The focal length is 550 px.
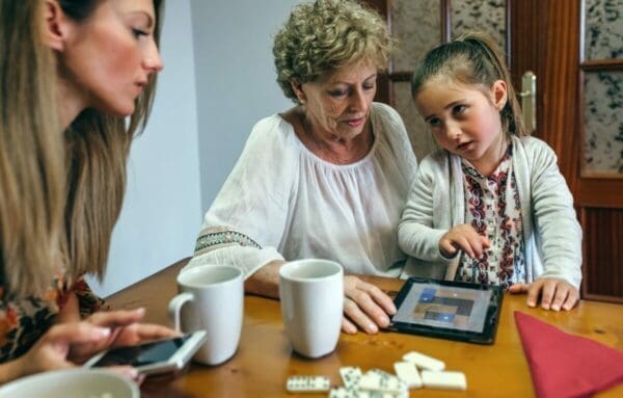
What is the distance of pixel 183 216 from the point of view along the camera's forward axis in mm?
3027

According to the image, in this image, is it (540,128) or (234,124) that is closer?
(540,128)

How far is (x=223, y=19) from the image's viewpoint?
295cm

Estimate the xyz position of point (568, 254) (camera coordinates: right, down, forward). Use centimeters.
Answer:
(52, 11, 113)

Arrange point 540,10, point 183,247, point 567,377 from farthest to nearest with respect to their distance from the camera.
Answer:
point 183,247, point 540,10, point 567,377

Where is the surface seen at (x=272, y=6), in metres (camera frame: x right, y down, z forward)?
(-0.20, -0.99, 2.83)

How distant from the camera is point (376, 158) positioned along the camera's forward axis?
147 cm

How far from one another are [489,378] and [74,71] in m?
0.71

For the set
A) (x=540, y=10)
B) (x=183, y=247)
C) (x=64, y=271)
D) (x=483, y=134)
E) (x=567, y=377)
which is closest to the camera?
(x=567, y=377)

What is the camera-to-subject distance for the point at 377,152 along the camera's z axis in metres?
1.48

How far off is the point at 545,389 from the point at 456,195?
29.0 inches

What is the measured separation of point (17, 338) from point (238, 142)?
2272mm

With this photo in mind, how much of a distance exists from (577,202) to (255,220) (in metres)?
1.63

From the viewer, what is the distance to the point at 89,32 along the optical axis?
0.76 m

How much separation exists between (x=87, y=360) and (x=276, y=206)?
2.07 ft

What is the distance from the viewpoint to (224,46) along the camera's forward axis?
2977 mm

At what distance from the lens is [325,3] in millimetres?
1373

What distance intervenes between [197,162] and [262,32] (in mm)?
813

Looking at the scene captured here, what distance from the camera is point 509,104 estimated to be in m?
1.42

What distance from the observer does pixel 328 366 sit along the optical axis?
2.52 ft

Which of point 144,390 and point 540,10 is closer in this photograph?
point 144,390

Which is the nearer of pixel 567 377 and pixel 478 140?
pixel 567 377

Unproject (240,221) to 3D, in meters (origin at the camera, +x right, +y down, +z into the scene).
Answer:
(-0.16, 0.05, 1.25)
